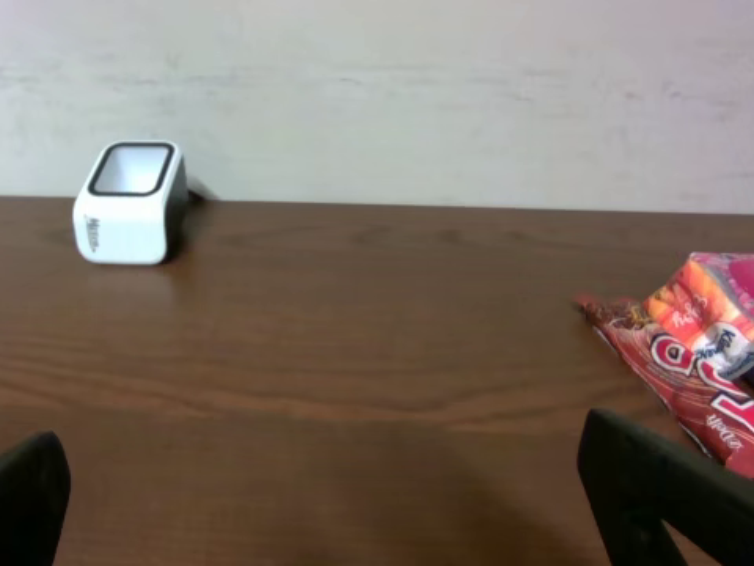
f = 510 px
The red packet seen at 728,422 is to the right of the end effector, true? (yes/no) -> Yes
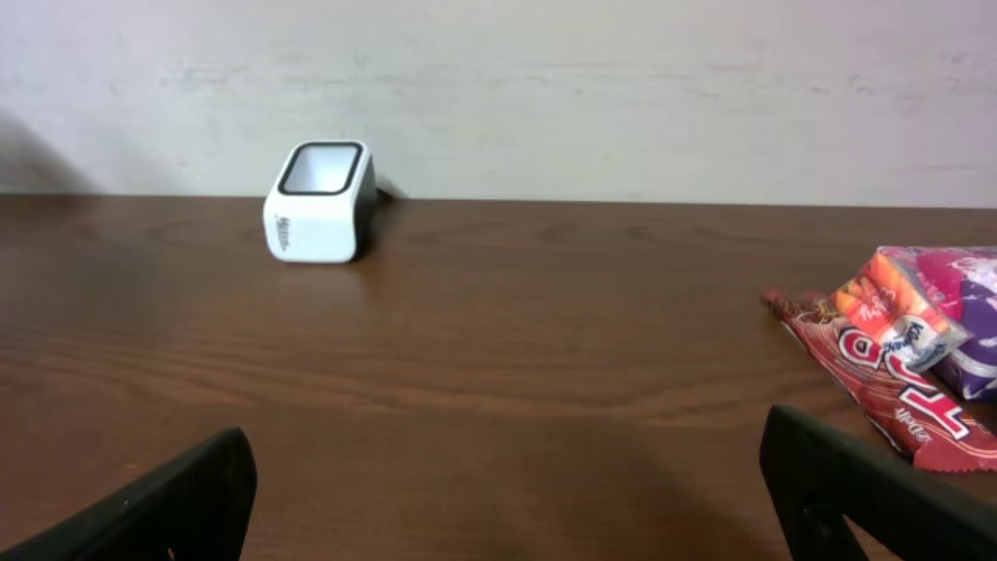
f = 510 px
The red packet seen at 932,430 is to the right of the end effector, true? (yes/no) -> Yes
